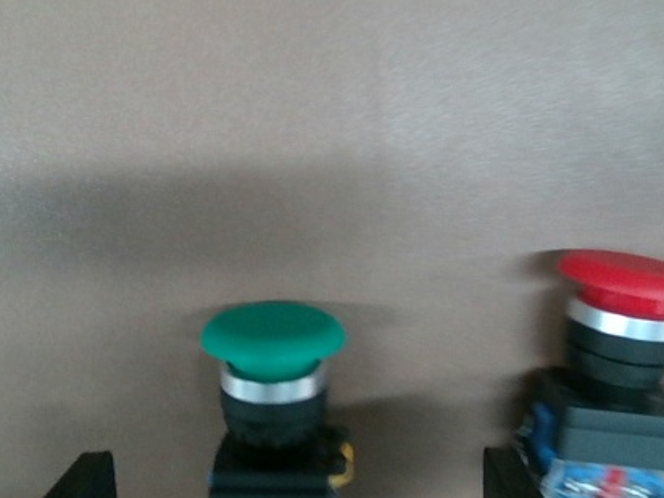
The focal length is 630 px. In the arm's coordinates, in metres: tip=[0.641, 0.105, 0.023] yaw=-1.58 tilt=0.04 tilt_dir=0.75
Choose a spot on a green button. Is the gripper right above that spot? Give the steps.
Green button: at (276, 450)
Going straight down, the gripper lands at: (300, 457)
Gap right in the picture: about -0.006 m
Gap up in the picture: about 0.002 m
Picture right, in the arm's axes = (cos(yaw), sin(yaw)) = (cos(-1.58), sin(-1.58)) = (-0.009, -1.000)
Picture up, in the arm's axes = (-sin(yaw), cos(yaw)) = (1.000, -0.009)
Move = gap right * picture right + gap up * picture up = -0.006 * (-0.009, -1.000) + 0.002 * (1.000, -0.009) = (0.002, 0.006) m
Target = tip + move = (0.641, 0.105) + (0.002, 0.006) = (0.643, 0.111) m
Distance to move = sqrt(0.002^2 + 0.006^2) = 0.006 m
Lined up (within 0.02 m)? 0.006 < 0.02, so yes
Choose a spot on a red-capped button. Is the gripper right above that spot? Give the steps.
Red-capped button: at (624, 374)
Going straight down, the gripper lands at: (300, 457)
Gap right in the picture: about 0.086 m
Gap up in the picture: about 0.021 m
Picture right, in the arm's axes = (cos(yaw), sin(yaw)) = (cos(-1.58), sin(-1.58)) = (-0.009, -1.000)
Picture up, in the arm's axes = (-sin(yaw), cos(yaw)) = (1.000, -0.009)
Move = gap right * picture right + gap up * picture up = 0.086 * (-0.009, -1.000) + 0.021 * (1.000, -0.009) = (0.020, -0.086) m
Target = tip + move = (0.641, 0.105) + (0.020, -0.086) = (0.661, 0.019) m
Distance to move = sqrt(0.020^2 + (-0.086)^2) = 0.088 m
Lined up (within 0.02 m)? 0.088 >= 0.02, so no
